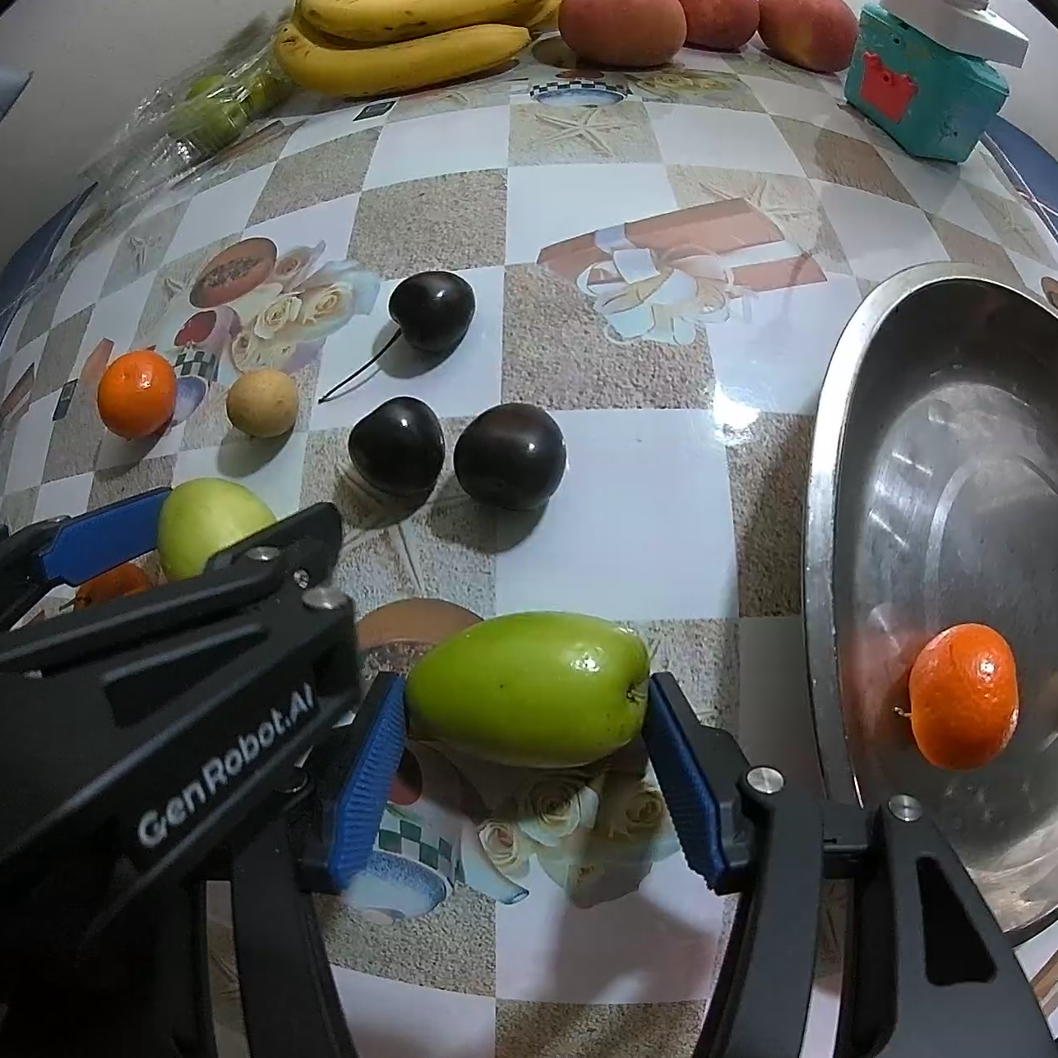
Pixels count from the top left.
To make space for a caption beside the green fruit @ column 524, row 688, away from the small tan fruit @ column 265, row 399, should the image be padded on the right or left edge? Right.
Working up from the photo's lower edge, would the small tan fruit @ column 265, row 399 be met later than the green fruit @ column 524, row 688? Yes.
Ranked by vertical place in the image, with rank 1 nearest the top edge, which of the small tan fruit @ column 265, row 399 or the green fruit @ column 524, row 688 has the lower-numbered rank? The small tan fruit.
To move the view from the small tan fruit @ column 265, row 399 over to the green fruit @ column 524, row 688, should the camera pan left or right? Right.
